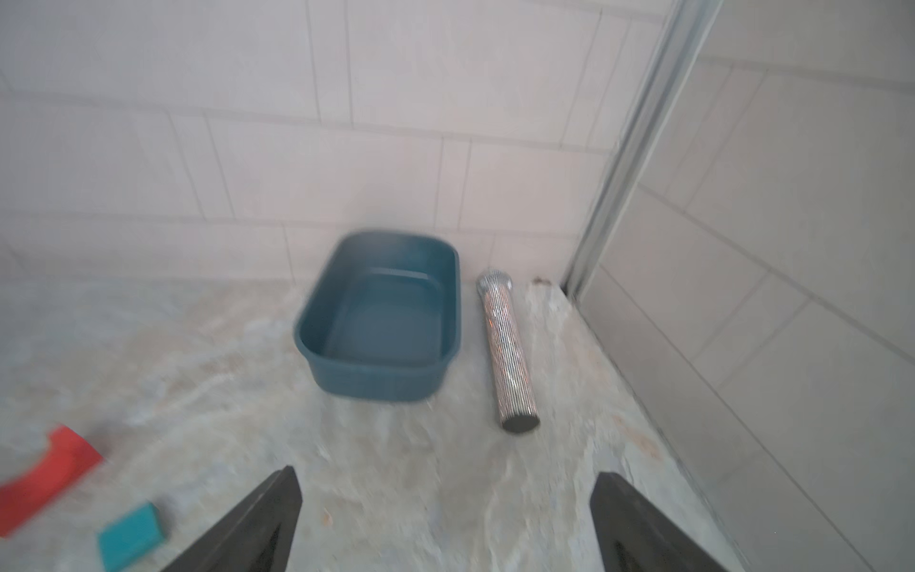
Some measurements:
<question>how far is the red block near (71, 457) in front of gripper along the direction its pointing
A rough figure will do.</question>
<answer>10 cm</answer>
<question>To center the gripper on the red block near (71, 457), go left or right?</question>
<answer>Left</answer>
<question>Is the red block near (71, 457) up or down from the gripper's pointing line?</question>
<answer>Down</answer>
